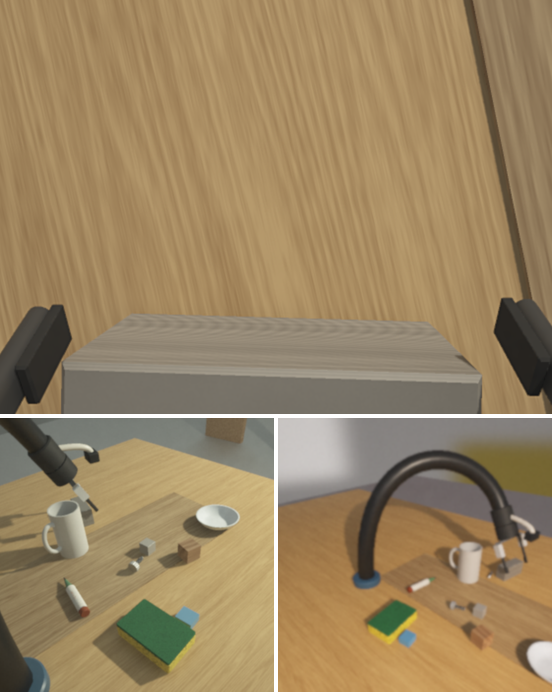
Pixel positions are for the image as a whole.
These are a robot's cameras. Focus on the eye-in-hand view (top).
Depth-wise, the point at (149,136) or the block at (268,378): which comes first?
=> the block at (268,378)
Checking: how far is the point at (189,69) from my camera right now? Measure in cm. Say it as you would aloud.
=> fifteen centimetres
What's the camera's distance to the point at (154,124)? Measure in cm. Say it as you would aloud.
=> fifteen centimetres
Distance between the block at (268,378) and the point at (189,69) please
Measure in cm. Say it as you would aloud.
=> nine centimetres
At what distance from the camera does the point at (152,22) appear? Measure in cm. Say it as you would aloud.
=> fifteen centimetres
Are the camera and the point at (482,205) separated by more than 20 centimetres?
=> no
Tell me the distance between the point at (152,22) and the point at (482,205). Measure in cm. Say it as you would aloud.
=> eleven centimetres
